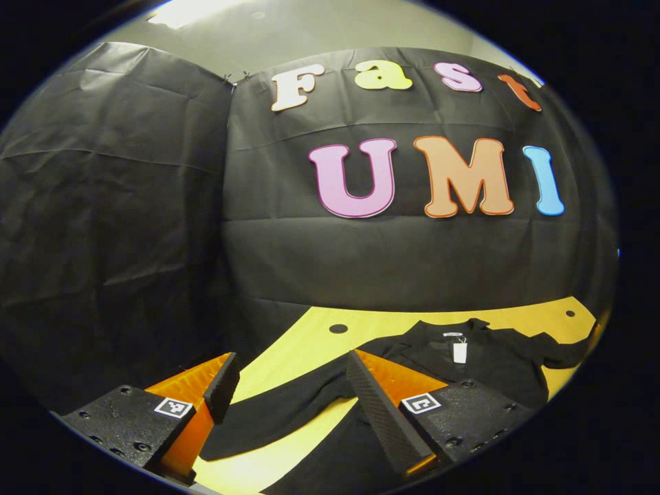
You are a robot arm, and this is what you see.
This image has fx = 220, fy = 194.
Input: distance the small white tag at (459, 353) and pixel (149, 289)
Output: 82.0 centimeters
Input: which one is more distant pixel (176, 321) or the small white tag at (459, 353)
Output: pixel (176, 321)
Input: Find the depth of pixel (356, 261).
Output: 71.0 centimeters
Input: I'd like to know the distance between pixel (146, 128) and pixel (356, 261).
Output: 87.8 centimeters
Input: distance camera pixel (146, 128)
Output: 40.6 centimeters
